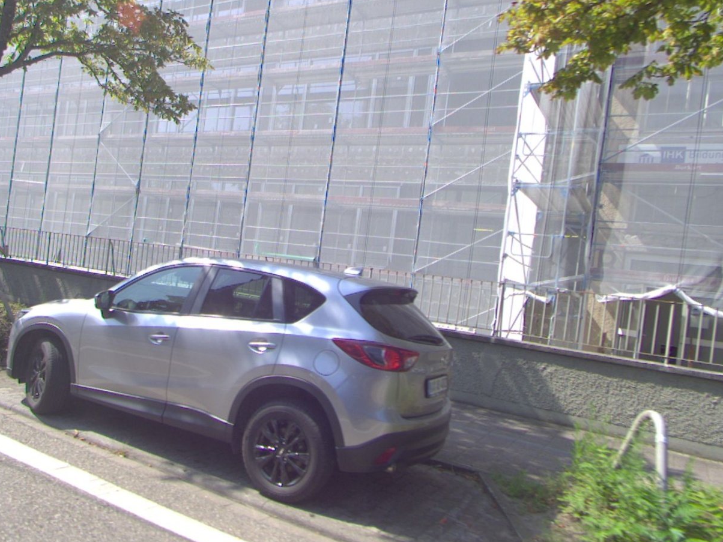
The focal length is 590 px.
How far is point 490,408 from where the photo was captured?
27.5ft

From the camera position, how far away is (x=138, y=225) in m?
21.6

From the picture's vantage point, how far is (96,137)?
75.4ft

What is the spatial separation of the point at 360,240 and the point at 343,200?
1373 mm

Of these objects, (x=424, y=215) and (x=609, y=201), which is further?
(x=424, y=215)

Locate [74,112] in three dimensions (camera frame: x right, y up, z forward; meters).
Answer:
(-12.02, 6.41, 23.66)

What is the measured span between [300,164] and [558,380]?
14379 mm

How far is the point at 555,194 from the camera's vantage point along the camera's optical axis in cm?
1264

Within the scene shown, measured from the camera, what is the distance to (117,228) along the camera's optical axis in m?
22.1

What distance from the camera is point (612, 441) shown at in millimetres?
7521

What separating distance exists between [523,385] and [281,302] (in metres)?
4.83

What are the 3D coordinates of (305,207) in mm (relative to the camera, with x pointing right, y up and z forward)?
(-1786, 1915, 18543)

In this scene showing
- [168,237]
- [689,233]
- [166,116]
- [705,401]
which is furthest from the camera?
[168,237]

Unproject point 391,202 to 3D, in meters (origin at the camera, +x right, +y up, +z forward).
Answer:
(0.82, 1.91, 17.40)

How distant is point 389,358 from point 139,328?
7.12 feet

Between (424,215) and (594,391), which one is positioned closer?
(594,391)

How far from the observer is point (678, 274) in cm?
1168

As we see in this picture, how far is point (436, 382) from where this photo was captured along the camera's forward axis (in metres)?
4.55

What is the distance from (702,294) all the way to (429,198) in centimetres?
684

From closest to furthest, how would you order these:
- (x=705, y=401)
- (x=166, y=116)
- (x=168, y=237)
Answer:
1. (x=705, y=401)
2. (x=166, y=116)
3. (x=168, y=237)

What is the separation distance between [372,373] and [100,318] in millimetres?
2585

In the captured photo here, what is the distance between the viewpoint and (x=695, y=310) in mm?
12703

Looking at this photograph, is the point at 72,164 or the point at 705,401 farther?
the point at 72,164
